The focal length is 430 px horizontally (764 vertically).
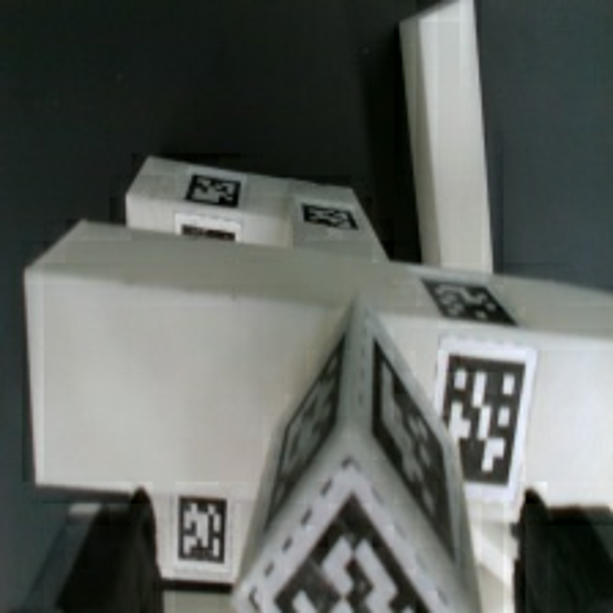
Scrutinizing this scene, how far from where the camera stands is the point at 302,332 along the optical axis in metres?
0.102

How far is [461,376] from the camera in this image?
0.104m

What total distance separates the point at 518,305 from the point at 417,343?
0.033 metres

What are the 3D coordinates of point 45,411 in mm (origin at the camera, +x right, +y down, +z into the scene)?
(-62, 14, 102)

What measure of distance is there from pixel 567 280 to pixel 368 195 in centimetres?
10.3

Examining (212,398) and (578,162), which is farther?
(578,162)

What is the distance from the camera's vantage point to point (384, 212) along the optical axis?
0.202 metres

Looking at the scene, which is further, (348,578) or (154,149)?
(154,149)

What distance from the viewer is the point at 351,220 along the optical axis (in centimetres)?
16.1

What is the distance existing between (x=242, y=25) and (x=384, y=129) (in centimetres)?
6.7

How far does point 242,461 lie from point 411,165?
0.126 metres

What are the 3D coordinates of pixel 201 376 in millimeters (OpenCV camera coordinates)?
(-26, 10, 102)

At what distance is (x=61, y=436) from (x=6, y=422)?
0.457 ft

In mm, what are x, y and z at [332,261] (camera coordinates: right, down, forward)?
(6, -7, 124)

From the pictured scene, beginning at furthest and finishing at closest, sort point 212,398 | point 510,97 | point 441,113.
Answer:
1. point 510,97
2. point 441,113
3. point 212,398

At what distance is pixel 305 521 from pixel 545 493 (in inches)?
3.01

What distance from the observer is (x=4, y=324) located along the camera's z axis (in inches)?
7.92

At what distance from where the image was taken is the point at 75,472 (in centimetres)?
10.5

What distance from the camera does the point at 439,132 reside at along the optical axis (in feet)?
0.555

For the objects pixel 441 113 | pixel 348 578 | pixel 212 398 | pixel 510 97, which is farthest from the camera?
pixel 510 97

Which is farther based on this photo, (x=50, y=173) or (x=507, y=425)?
(x=50, y=173)

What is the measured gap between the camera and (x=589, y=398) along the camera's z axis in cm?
10.8

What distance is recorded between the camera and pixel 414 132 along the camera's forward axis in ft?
0.615
